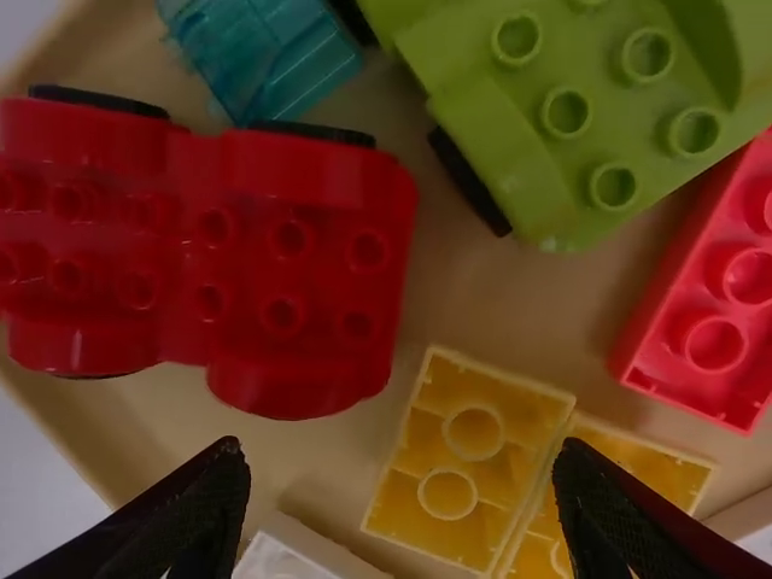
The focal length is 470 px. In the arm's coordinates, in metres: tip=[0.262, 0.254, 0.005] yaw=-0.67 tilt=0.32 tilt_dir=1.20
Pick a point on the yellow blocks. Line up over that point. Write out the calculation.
Yellow blocks: at (465, 465)
Going straight down, the gripper lands at: (403, 438)
Gap right in the picture ≈ 0.014 m
Gap up in the picture ≈ -0.005 m
Picture right, in the arm's axes = (cos(yaw), sin(yaw)) = (cos(-0.67), sin(-0.67)) = (0.784, -0.621)
Picture up, in the arm's axes = (-sin(yaw), cos(yaw)) = (0.621, 0.784)
Move = gap right × picture right + gap up × picture up = 0.014 × (0.784, -0.621) + (-0.005) × (0.621, 0.784) = (0.008, -0.013) m
Target = tip + move = (0.262, 0.254) + (0.008, -0.013) = (0.270, 0.241) m
Distance to move = √(0.008² + (-0.013)²) = 0.015 m
Lined up to begin with (within 0.02 m)? 0.015 < 0.02, so yes
